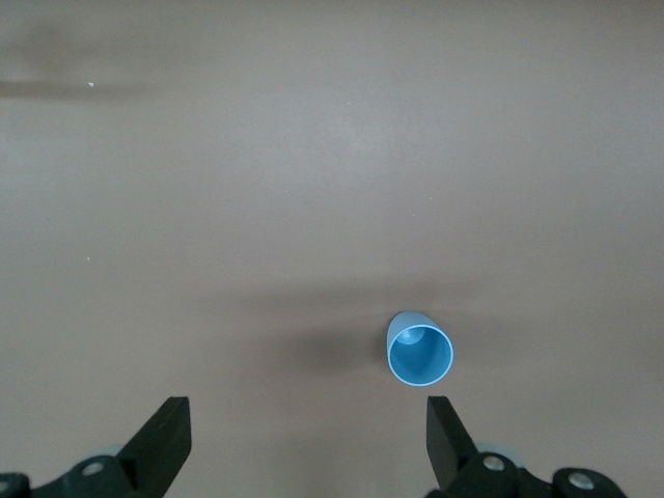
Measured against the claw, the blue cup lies right.
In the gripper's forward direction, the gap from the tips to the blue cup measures 15 inches.
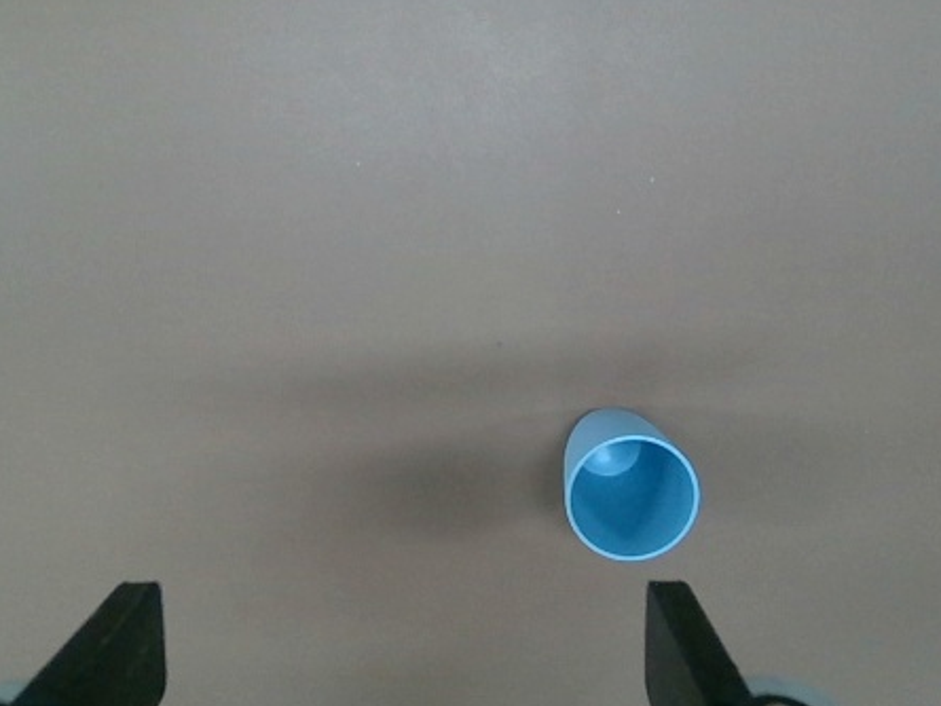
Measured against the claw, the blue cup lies right.
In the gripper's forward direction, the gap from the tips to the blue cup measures 15 inches.
